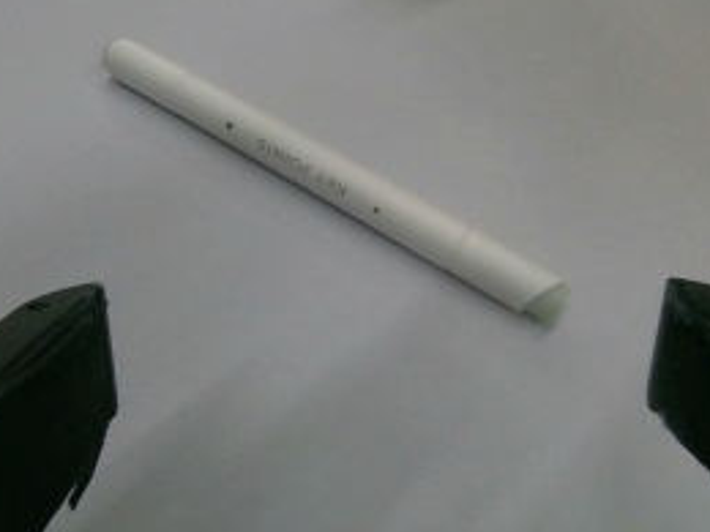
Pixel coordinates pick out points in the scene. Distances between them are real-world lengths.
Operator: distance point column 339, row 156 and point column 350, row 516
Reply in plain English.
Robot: About 9.0 cm, straight-line.
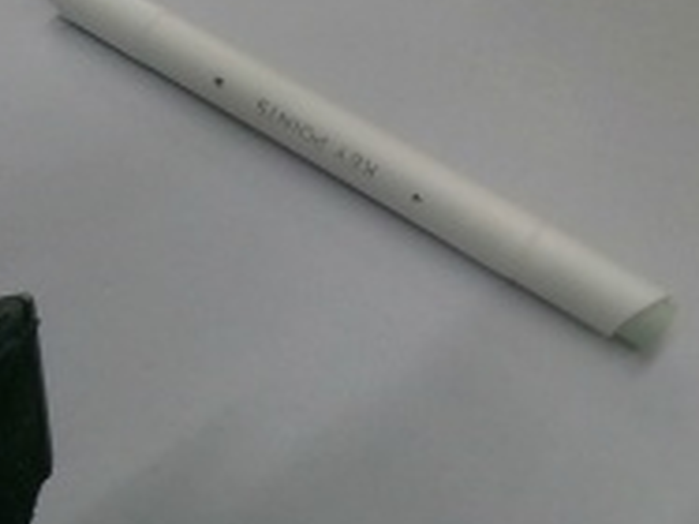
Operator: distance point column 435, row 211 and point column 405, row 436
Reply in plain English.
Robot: About 4.3 cm, straight-line.
